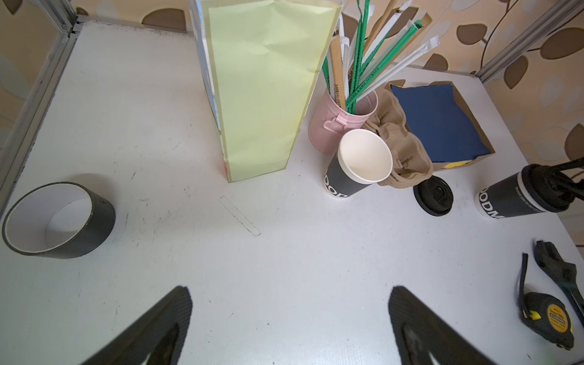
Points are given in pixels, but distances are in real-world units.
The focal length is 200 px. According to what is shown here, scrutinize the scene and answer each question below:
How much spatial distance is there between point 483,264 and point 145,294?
1.995 feet

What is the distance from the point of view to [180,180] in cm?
34.8

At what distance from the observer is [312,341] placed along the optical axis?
301 millimetres

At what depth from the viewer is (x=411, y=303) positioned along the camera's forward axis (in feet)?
0.26

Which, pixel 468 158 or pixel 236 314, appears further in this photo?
pixel 468 158

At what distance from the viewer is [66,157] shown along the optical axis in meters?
0.32

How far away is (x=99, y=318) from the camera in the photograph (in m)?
0.26

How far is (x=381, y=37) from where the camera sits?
0.31m

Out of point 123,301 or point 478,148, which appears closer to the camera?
point 123,301

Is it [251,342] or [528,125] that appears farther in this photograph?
[528,125]

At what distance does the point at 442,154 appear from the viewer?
0.44 m

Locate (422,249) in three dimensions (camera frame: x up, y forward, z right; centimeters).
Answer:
(-12.1, 39.7, 25.7)

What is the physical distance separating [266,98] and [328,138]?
0.651ft

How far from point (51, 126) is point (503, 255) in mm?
886

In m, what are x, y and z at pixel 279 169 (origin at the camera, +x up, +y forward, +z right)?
(0.023, 0.390, -0.022)

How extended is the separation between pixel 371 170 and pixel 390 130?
14.3 centimetres

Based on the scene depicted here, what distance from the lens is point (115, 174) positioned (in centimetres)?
32.9
